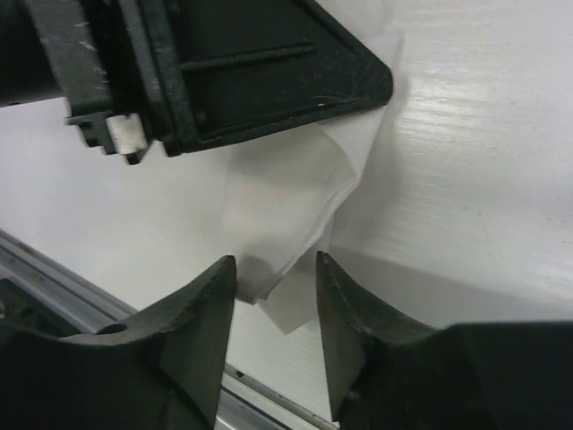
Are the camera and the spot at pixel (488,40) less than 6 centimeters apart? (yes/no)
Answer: No.
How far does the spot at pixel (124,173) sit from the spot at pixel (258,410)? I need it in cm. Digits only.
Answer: 18.0
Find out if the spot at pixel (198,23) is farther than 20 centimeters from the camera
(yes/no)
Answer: No.
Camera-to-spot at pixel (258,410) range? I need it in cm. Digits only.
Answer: 20.7
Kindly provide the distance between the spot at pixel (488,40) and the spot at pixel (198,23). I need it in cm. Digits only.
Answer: 9.9
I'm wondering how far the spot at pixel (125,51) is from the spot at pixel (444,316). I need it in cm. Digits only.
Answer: 14.4
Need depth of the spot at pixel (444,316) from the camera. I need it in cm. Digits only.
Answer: 14.2
